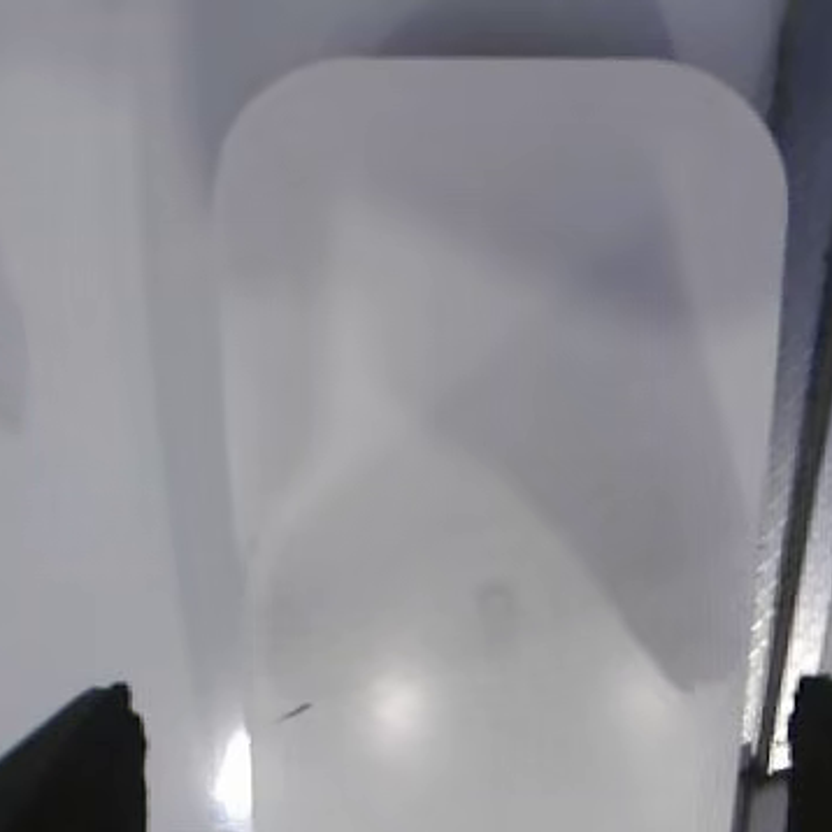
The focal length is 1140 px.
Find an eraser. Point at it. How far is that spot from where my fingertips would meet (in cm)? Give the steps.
Where the fingertips would meet: pixel (461, 754), depth ≈ 12.1 cm
Eraser: pixel (503, 535), depth ≈ 12.9 cm
Forward = object depth − fingertip depth = 12.9 − 12.1 = 0.8 cm
Right of the fingertips ≈ 0.5 cm
Down from the fingertips ≈ -2.3 cm
Total distance = √(forward² + right² + down²) = √(0.8² + 0.5² + (-2.3)²) = 2.5 cm
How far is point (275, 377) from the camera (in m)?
0.125
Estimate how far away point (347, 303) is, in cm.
12.3
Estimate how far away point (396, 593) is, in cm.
13.1
